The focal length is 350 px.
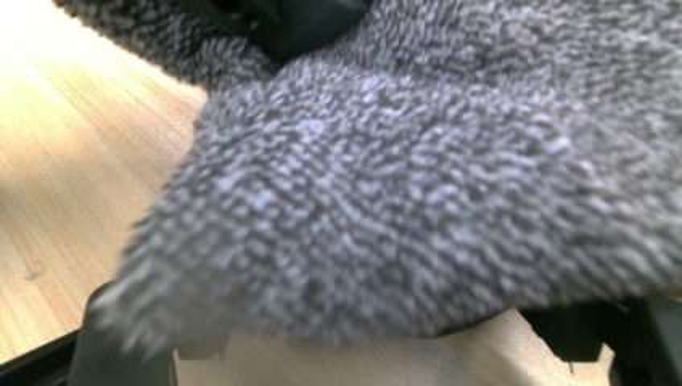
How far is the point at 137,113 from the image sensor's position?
13.6 centimetres

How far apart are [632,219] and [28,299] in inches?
5.63

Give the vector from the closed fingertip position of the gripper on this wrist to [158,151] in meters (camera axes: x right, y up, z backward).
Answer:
(-0.075, 0.021, -0.014)

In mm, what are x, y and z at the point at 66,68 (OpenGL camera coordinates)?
(-118, 53, -149)

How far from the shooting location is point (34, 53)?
0.15 m

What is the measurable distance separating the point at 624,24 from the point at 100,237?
14.3 centimetres

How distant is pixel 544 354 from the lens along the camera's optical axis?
93mm

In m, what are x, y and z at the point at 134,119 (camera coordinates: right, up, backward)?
(-0.080, 0.028, -0.134)

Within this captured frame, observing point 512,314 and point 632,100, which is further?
point 512,314

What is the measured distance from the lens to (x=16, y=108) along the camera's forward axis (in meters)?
0.14

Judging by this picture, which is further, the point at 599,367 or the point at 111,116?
the point at 111,116

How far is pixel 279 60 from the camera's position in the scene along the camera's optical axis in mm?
78

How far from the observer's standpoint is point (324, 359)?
9.3 cm

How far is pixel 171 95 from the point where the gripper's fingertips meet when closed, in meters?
0.09

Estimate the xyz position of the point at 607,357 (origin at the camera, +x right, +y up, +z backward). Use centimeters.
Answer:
(6.5, -4.1, -8.5)

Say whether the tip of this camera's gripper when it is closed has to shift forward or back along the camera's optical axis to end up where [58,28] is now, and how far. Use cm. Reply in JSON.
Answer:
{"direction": "forward", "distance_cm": 5.1}

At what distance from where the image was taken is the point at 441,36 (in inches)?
2.73

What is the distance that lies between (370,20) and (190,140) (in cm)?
8.5

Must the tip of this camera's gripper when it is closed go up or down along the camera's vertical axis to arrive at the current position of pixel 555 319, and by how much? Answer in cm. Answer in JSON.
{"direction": "down", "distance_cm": 1.9}

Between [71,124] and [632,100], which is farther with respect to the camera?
[71,124]

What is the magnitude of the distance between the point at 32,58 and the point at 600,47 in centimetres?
20.6

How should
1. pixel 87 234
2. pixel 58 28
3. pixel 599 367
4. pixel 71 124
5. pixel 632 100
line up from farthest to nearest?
pixel 58 28 > pixel 71 124 > pixel 87 234 > pixel 599 367 > pixel 632 100

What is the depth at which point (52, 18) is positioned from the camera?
0.17 m

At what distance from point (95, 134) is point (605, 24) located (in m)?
0.16

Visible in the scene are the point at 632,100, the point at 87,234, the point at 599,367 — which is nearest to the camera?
the point at 632,100

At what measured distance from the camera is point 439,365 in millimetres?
92
